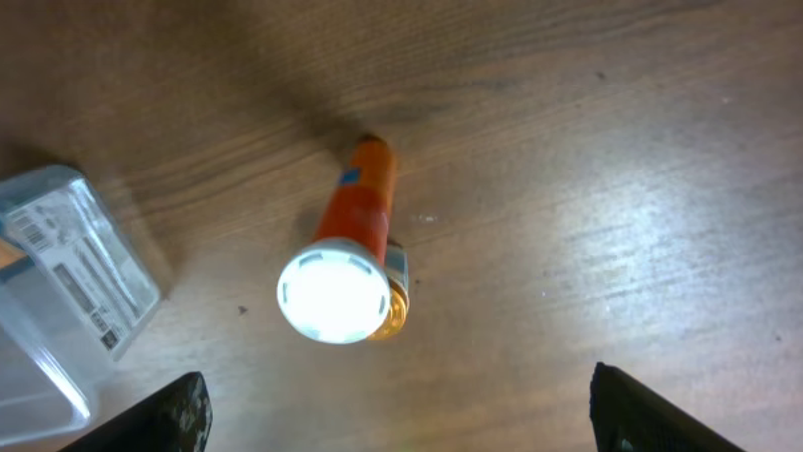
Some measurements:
Suppose the robot wants the container near column 60, row 291 dead centre in its view. Should it rotate the camera left or right? -> left
Would shoving the container near column 60, row 291 leftward bring it closer to the middle of the picture? -> no
